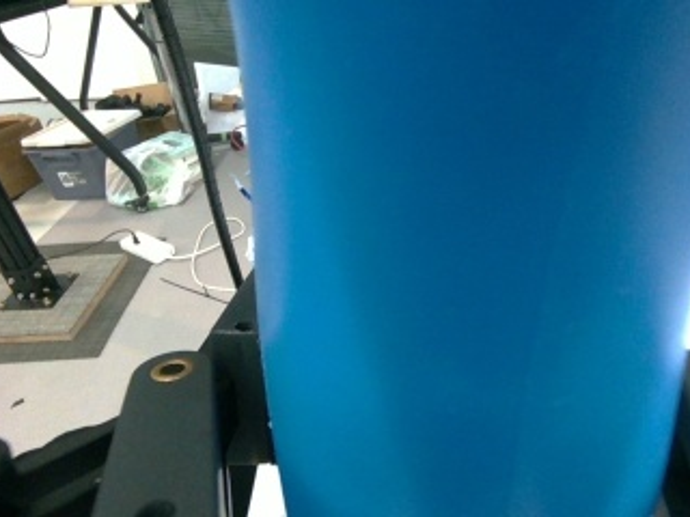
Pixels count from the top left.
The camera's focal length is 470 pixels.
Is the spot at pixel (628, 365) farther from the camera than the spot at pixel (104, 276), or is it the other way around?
The spot at pixel (104, 276).
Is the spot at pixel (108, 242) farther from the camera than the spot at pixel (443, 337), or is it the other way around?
The spot at pixel (108, 242).
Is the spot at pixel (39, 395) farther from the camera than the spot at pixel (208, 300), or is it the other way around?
The spot at pixel (208, 300).
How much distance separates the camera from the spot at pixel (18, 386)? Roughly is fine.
Approx. 1.3 metres.
